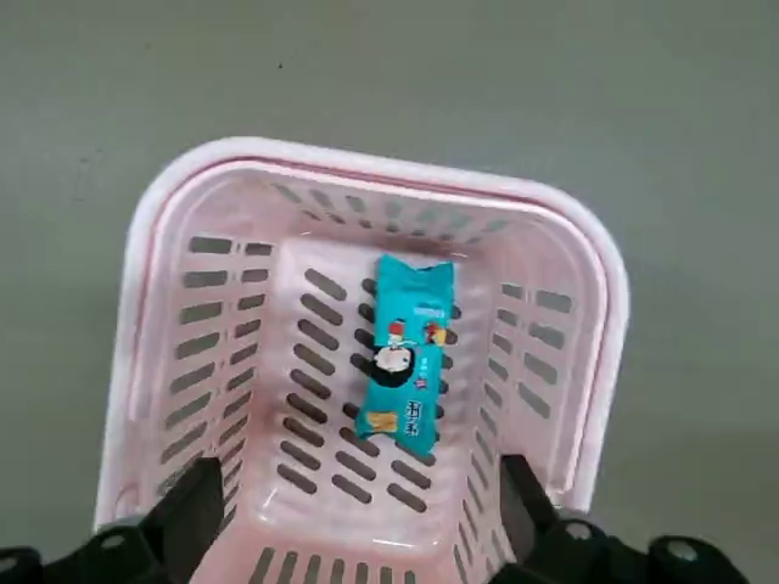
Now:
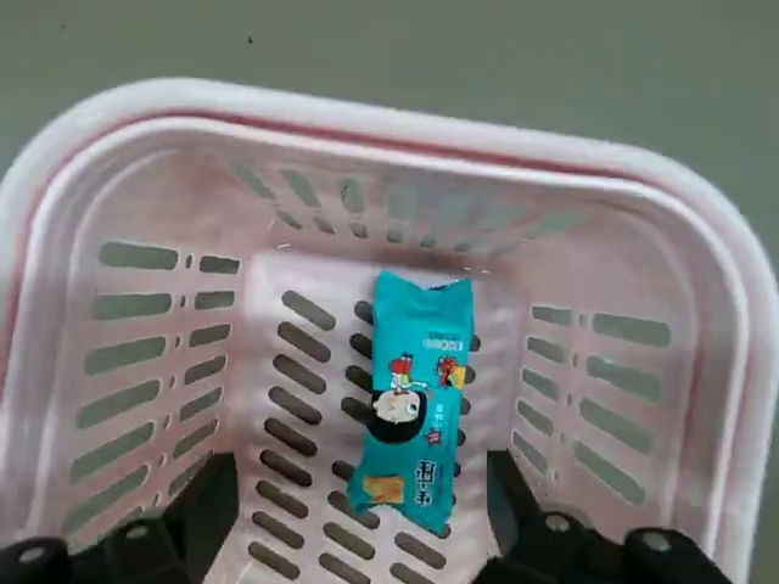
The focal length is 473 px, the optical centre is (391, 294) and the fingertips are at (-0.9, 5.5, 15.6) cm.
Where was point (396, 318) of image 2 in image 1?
[393, 291]
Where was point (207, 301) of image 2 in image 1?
[250, 276]
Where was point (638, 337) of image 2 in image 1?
[556, 307]
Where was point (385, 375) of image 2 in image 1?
[384, 334]
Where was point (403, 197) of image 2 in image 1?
[394, 207]
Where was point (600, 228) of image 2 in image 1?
[528, 231]
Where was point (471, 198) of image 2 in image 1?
[439, 210]
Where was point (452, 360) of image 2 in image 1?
[435, 325]
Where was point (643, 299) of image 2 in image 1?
[559, 281]
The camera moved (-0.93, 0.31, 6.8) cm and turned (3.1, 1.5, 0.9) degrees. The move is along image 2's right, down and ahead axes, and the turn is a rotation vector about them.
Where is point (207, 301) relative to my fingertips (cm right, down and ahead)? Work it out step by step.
Same point in image 1: (250, 276)
Lens distortion: small
Corrected for the turn = (250, 276) rotated by (-3.1, -1.5, -0.9) degrees = (236, 304)
Shift in x = 236 - 207 = 29 px
Pixels from centre = 236 - 391 = -155 px
Depth = (focal length × move right - pixels from centre × move ahead) / shift = (473 × (-0.93) - (-155) × 6.8) / 29 = (-439.89 - (-1054)) / 29 = 614.11 / 29 = 21.2 cm
Right of the camera = (x - centre x) × depth / focal length = (207 - 391) × 21.2 / 473 = -8.2 cm
Down from the camera = (y - centre y) × depth / focal length = (301 - 294) × 21.2 / 473 = 0.3 cm
From the fingertips = (right, down, depth) - fingertips = (-8.2, 0.3, 21.2) - (-0.9, 5.5, 15.6) = (-7.3, -5.2, 5.6) cm
Between the fingers? no
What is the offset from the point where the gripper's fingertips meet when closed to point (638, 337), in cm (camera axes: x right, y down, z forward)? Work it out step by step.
Same point in image 1: (556, 307)
Lens distortion: small
Corrected for the turn = (556, 307) rotated by (-3.1, -1.5, -0.9) degrees = (543, 330)
Shift in x = 543 - 638 = -95 px
Pixels from centre = 543 - 391 = 152 px
Depth = (focal length × move right - pixels from centre × move ahead) / shift = (473 × (-0.93) - 152 × 6.8) / (-95) = (-439.89 - 1033.6) / (-95) = -1473.49 / (-95) = 15.5 cm
Right of the camera = (x - centre x) × depth / focal length = (638 - 391) × 15.5 / 473 = 8.1 cm
Down from the camera = (y - centre y) × depth / focal length = (337 - 294) × 15.5 / 473 = 1.4 cm
From the fingertips = (right, down, depth) - fingertips = (8.1, 1.4, 15.5) - (-0.9, 5.5, 15.6) = (9.0, -4.1, -0.1) cm
Between the fingers? no
